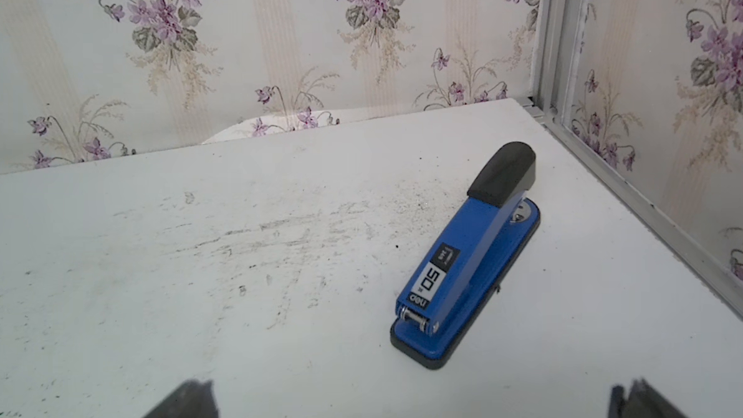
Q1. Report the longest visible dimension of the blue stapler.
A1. Somewhere around 150 mm.

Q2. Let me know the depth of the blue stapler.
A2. About 238 mm from the camera.

